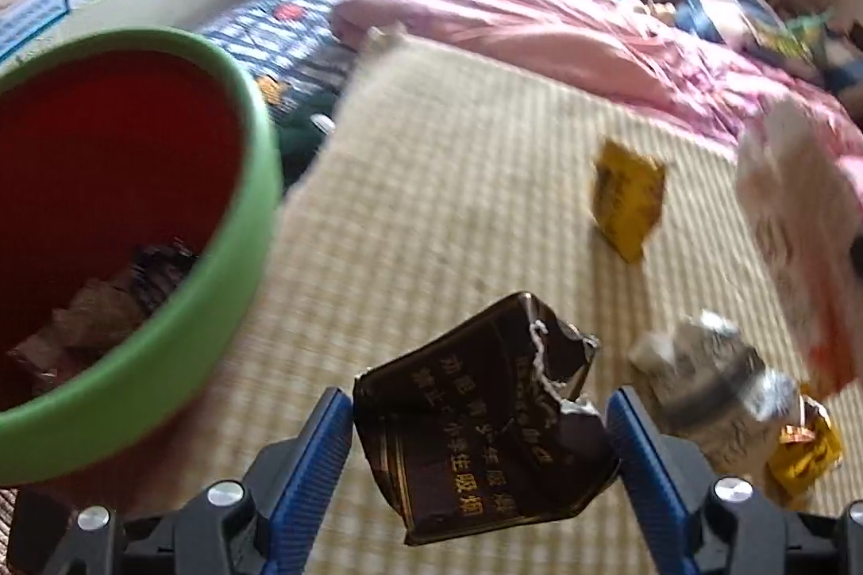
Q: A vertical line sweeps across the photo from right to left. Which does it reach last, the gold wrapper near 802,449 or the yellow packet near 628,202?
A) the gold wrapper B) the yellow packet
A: B
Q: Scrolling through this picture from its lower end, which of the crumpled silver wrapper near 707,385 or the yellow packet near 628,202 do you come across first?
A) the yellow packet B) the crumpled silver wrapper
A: B
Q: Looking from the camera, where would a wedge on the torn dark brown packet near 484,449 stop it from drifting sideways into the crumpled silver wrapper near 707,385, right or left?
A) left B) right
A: B
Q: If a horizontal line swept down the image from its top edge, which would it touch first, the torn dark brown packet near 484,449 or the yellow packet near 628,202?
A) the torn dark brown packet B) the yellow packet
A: B
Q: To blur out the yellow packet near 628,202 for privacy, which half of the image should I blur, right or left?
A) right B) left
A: A
